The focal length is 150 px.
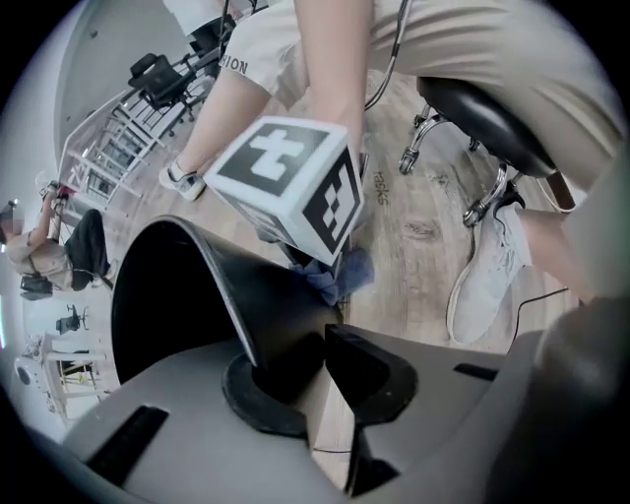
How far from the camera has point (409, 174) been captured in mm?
314

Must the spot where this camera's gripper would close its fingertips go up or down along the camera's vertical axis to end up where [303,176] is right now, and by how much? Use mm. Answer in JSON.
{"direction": "up", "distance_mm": 87}

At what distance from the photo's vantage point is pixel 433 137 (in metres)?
0.334

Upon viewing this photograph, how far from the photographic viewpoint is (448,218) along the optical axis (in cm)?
26.6

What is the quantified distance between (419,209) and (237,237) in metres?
0.447

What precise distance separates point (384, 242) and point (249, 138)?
0.280 meters

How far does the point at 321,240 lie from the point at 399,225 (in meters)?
0.264

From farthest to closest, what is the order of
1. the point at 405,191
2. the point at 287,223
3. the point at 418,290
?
the point at 405,191
the point at 418,290
the point at 287,223

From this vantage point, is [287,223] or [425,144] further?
[425,144]

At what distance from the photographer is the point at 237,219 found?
1.248 ft

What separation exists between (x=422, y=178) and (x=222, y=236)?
55.1 cm

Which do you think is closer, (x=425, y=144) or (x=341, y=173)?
(x=341, y=173)

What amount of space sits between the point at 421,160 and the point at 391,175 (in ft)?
0.387

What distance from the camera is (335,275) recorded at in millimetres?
194

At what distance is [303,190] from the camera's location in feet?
0.203

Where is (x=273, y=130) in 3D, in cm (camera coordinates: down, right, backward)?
(-7.4, -2.6, -7.4)

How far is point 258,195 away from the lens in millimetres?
64

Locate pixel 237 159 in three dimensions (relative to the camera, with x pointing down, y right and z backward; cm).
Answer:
(-5.2, -4.5, -7.1)

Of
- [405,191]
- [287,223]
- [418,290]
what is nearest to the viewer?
[287,223]

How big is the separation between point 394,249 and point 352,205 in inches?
8.42

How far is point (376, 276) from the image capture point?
0.269 metres

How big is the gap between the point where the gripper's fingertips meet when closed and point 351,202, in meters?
0.091

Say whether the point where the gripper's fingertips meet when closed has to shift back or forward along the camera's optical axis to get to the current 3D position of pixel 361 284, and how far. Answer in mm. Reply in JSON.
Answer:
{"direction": "forward", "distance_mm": 141}

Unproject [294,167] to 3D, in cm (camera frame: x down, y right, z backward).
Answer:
(-4.0, -1.0, -6.5)

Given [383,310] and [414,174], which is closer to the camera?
[383,310]

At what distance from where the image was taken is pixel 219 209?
41.2cm

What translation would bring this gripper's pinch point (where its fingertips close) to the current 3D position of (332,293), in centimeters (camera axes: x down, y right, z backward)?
(0.3, 1.3, -8.0)
